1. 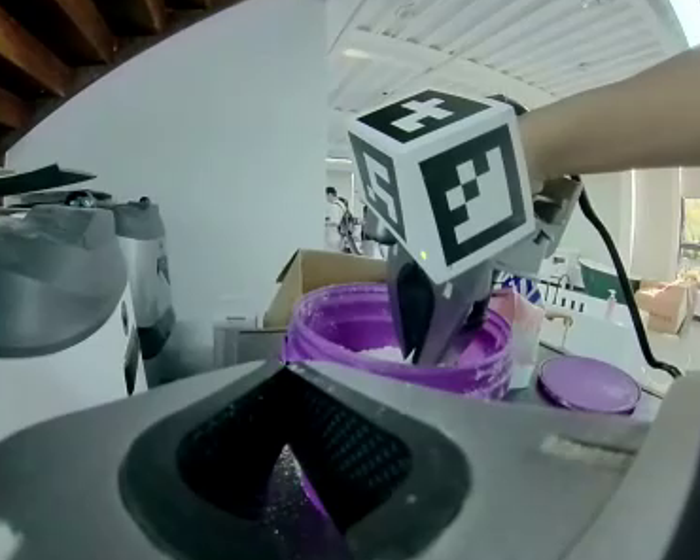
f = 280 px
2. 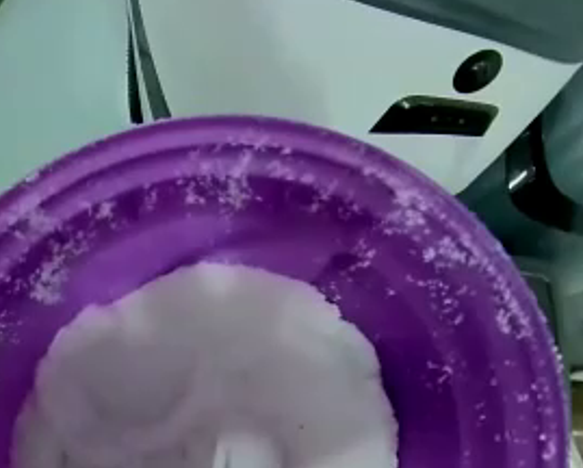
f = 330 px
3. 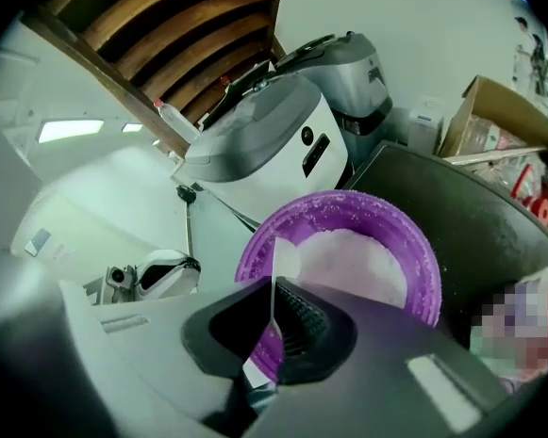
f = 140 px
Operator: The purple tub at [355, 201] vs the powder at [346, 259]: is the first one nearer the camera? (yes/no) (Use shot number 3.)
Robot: yes
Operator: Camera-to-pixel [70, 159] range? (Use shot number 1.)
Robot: I'd estimate 32.4 inches.
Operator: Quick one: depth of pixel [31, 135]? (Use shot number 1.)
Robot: Roughly 26.8 inches from the viewpoint.
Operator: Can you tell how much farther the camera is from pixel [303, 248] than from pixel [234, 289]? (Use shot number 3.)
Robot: Depth difference is 4.2 inches.
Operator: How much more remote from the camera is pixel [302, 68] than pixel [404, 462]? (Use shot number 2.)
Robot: 6.6 inches, approximately.
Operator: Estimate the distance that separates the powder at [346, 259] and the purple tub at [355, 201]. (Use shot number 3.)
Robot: About 3.3 inches apart.
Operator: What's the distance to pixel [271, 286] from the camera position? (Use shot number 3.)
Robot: Depth: 4.0 inches.
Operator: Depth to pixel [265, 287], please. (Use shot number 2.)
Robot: Estimated at 5.0 inches.
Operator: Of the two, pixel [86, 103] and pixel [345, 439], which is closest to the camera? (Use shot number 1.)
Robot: It looks like pixel [345, 439] is nearer.
